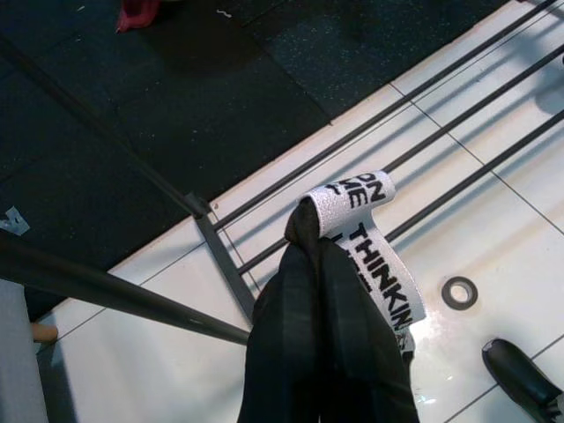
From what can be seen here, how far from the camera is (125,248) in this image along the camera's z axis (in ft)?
2.73

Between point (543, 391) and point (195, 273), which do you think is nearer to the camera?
point (543, 391)

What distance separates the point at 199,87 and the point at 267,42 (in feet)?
0.75

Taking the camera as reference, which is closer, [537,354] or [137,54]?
[537,354]

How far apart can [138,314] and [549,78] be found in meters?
0.94

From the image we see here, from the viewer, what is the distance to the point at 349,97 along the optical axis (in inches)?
34.24

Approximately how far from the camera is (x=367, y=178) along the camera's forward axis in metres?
0.12

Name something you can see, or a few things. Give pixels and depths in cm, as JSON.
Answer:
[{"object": "printed strap", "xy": [370, 256], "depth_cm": 11.6}]

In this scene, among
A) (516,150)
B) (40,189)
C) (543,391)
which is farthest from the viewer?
(40,189)

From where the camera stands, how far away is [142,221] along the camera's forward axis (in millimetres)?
849

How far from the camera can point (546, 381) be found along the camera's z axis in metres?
0.56

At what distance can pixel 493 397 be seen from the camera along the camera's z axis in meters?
0.58

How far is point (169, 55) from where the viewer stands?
105.6 centimetres

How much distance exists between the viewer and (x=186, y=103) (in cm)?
96.7

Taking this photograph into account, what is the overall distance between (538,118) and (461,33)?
0.29 meters

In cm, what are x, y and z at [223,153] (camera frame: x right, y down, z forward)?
(-15.4, -14.1, 87.7)

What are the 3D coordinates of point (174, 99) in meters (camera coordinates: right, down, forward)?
(-0.307, -0.309, 0.980)

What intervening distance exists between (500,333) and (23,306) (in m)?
0.85
